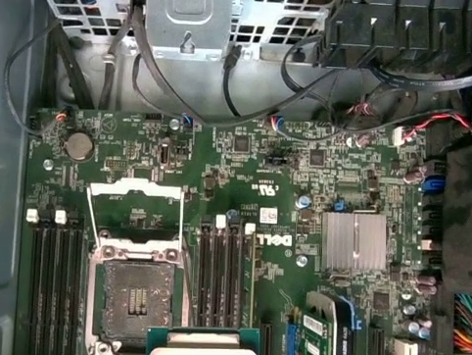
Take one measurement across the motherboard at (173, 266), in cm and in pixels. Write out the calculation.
Physical size ≈ 30.5 cm
Opposite edges: (21, 258), (436, 281)
Apparent size = √((436 − 21)² + (281 − 258)²) = 416 px
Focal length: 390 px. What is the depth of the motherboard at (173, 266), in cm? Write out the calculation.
Depth = focal length × physical size ÷ apparent size = 390 × 30.5 ÷ 416 = 28.6 cm
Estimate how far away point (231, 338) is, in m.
0.15
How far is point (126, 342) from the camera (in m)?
0.28
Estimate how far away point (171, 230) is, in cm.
29.3
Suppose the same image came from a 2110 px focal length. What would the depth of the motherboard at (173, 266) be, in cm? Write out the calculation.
Depth = focal length × physical size ÷ apparent size = 2110 × 30.5 ÷ 416 = 154.7 cm
